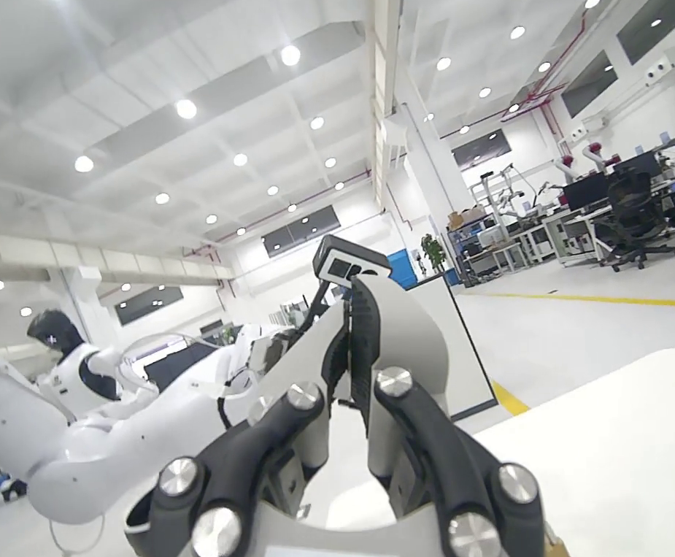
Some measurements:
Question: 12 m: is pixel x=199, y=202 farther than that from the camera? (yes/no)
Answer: no

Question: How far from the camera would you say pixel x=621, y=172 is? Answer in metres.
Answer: approximately 3.82 m

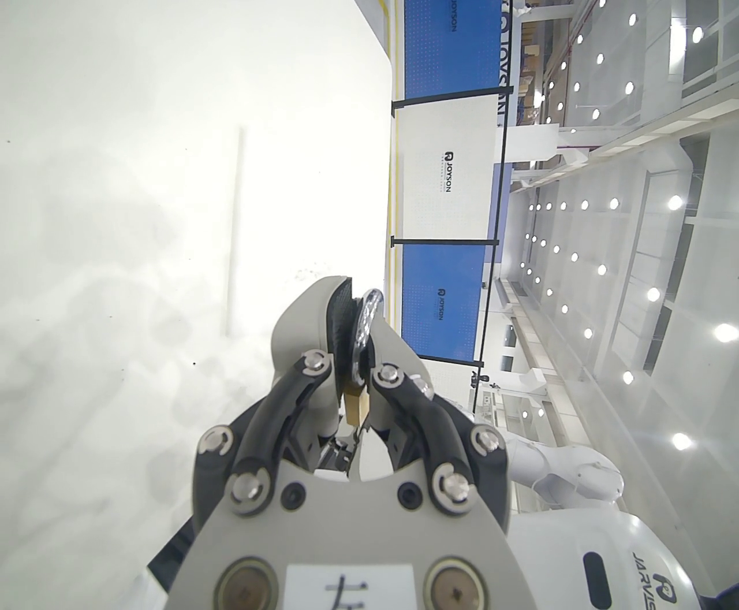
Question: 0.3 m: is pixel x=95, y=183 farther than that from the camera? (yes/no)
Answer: no

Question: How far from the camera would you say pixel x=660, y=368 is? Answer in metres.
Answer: approximately 4.72 m

